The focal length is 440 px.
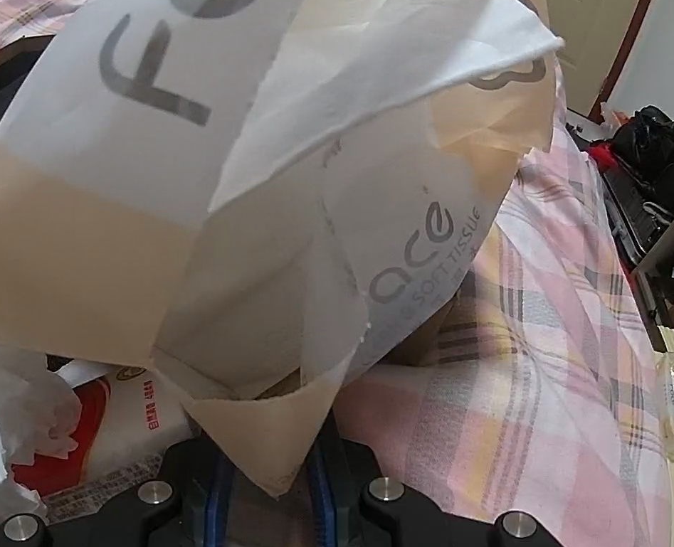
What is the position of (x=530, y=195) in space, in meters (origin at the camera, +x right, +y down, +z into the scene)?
(0.162, -0.065, 0.336)

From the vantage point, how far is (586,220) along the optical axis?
0.304 metres

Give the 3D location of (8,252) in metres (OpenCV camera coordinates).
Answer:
(-0.045, -0.004, 0.048)

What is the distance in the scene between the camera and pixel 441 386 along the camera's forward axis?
12.3cm

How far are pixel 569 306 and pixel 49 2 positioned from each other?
0.458 metres

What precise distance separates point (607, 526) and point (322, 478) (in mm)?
101

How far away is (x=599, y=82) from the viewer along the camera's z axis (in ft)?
6.166

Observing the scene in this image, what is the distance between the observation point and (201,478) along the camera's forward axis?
0.075 m

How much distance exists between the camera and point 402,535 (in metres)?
0.065

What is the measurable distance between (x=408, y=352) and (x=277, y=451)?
0.226 ft

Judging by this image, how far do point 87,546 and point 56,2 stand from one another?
0.436m

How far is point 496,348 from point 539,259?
0.242 ft

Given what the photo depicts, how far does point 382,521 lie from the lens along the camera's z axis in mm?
71

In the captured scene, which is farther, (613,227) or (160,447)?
(613,227)

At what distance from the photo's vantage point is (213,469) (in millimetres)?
77

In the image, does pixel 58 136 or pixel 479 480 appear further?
pixel 479 480

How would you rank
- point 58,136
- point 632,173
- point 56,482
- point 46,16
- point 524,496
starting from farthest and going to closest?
point 632,173 > point 46,16 > point 524,496 > point 56,482 > point 58,136

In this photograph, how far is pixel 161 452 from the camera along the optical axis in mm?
81

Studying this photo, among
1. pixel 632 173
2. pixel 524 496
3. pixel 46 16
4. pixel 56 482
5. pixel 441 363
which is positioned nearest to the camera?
pixel 56 482

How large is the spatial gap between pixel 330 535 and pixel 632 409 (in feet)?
0.757

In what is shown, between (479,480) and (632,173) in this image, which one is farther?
(632,173)

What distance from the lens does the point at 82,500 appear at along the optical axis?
0.245 feet

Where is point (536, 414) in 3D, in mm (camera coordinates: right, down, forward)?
(61, 40, 116)
